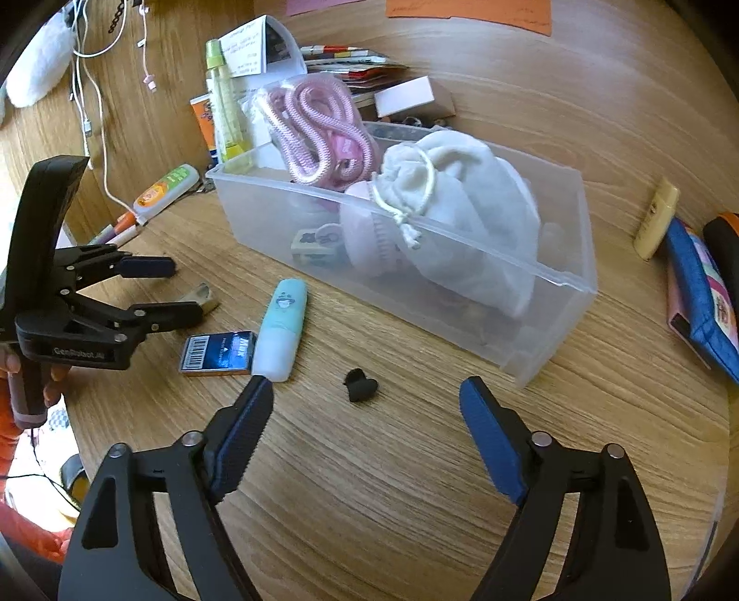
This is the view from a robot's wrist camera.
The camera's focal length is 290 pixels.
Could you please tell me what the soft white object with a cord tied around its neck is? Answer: It is a white drawstring pouch.
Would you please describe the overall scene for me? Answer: A wooden desk holds a clear plastic bin filled with assorted items, with several small objects lying in front of it. Black gripper jaws with blue pads reach in from the bottom, and another black gripper is visible on the left. Various other items and papers are along the back and sides of the desk.
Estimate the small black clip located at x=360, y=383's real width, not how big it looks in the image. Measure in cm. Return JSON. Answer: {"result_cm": 1.5}
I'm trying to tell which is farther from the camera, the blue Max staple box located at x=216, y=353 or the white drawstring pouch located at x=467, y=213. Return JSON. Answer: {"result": "blue Max staple box"}
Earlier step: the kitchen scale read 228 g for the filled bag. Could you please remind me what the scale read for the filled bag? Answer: The scale read 228 g for the filled bag.
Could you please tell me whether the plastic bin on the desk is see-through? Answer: Yes, it is.
